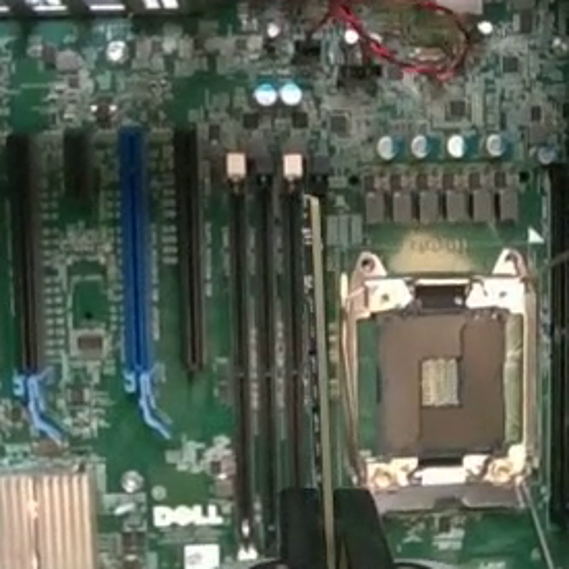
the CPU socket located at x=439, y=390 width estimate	76 millimetres
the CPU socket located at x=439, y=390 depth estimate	318 millimetres
